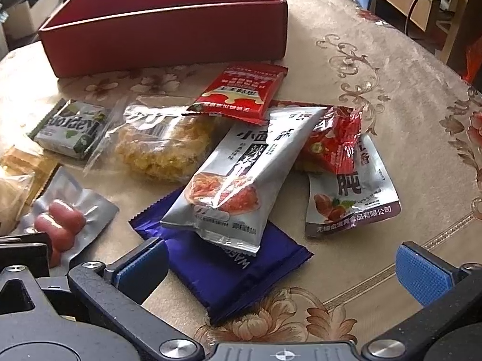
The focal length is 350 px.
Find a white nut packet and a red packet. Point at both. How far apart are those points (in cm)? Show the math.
White nut packet: pixel (362, 197), depth: about 24.4 cm
Red packet: pixel (328, 149), depth: about 25.5 cm
Offset in the image plane: about 4.1 cm
Depth offset = 25.5 - 24.4 = 1.1 cm
Straight-line distance = sqrt(offset in the image plane^2 + depth offset^2) = sqrt(4.1^2 + 1.1^2) = 4.2 cm
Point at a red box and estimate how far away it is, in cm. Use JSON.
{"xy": [226, 8], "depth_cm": 31.8}
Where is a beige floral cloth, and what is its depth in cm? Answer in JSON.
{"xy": [481, 194], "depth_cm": 26.0}
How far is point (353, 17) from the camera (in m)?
0.449
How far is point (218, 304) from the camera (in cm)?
19.2
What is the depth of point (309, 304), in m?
0.203
